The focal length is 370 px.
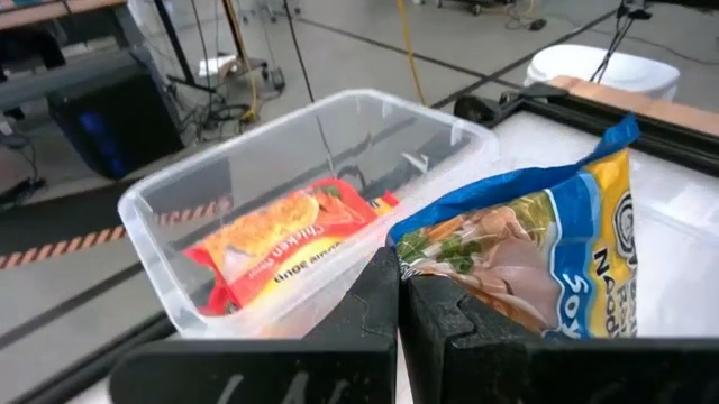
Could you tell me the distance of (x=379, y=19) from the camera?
379.3cm

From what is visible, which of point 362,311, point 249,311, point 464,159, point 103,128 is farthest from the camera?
point 103,128

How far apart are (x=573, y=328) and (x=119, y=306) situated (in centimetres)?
165.2

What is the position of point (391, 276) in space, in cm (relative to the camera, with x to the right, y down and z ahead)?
(0.7, 1.6, 8.3)

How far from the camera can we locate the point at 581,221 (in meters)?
0.127

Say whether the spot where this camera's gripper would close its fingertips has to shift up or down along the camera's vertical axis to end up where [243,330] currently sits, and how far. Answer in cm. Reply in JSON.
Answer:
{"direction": "down", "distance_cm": 4.2}

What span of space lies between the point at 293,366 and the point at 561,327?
0.119m

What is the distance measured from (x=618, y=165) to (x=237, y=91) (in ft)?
9.308

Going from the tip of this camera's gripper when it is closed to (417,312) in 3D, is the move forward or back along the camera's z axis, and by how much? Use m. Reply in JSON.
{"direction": "back", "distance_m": 0.035}

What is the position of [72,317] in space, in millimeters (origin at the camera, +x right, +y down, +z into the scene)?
(-1103, 424, 1370)

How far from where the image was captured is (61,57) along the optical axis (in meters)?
2.369

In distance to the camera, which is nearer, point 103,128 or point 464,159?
point 464,159

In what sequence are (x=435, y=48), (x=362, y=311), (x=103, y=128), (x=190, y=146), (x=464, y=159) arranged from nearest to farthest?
(x=362, y=311) → (x=464, y=159) → (x=103, y=128) → (x=190, y=146) → (x=435, y=48)

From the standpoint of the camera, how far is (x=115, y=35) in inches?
78.56

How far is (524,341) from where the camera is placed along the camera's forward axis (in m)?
0.037

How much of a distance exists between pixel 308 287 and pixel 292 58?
3.269m

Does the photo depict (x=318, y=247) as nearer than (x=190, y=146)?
Yes

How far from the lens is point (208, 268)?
0.891ft

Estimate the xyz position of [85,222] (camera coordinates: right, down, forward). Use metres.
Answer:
(-1.357, 0.084, 1.769)

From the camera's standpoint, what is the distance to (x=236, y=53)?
2.867m

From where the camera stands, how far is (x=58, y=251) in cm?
163.8

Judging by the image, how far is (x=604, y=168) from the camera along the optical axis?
0.436ft

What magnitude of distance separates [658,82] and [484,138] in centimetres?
112.5

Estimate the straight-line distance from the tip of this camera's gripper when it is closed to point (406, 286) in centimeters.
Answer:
2.6

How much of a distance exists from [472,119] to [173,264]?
1.633 feet

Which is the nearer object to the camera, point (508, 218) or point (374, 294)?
point (374, 294)

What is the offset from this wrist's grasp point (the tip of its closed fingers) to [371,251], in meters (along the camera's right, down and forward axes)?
(-0.005, 0.008, 0.106)
